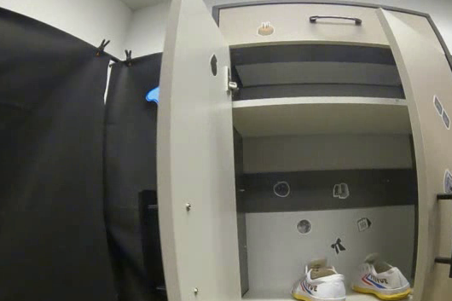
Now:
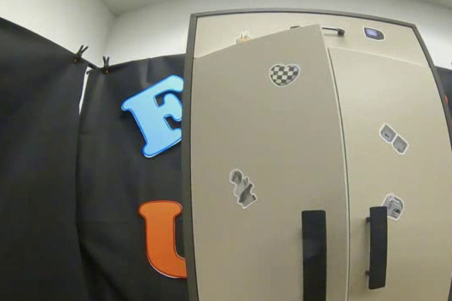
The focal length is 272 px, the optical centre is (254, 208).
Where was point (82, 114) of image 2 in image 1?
[107, 106]
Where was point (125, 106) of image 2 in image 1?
[150, 96]
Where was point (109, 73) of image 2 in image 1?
[132, 66]
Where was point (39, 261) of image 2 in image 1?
[65, 248]
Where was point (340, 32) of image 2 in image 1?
[358, 22]
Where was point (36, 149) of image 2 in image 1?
[62, 140]
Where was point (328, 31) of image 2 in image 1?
[346, 20]
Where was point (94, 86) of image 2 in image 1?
[117, 78]
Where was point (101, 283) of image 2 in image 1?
[127, 270]
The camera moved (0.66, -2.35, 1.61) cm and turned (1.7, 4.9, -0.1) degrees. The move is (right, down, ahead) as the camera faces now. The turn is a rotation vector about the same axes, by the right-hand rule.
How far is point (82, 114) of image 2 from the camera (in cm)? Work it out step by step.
In image 1: (107, 106)
Lens distortion: too large to triangulate
Estimated depth ≈ 91.7 cm
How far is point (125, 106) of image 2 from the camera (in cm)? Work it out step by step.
In image 1: (150, 96)
Lens distortion: too large to triangulate
Estimated depth ≈ 95.9 cm
